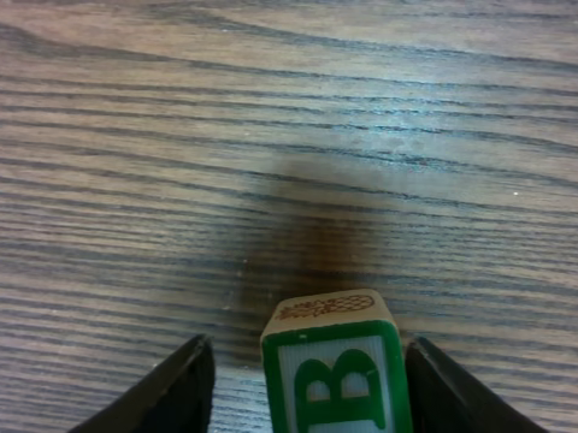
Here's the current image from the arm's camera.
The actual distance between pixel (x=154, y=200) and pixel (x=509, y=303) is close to 106 millimeters.
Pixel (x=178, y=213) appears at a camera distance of 116 millimeters.
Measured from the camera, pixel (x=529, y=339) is 106 millimeters away.
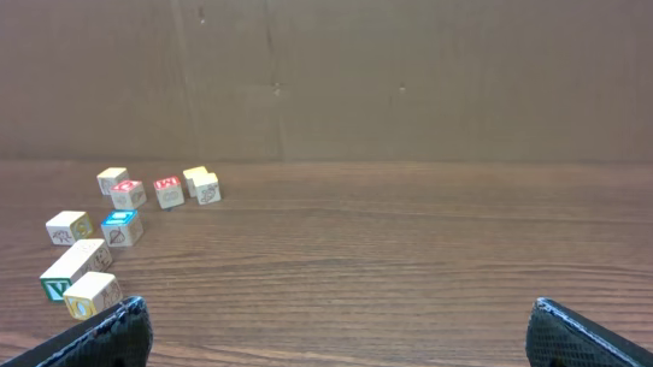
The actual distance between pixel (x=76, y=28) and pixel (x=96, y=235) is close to 341 millimeters.
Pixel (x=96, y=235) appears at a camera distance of 477 millimeters.
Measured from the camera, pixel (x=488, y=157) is 594 millimeters away.
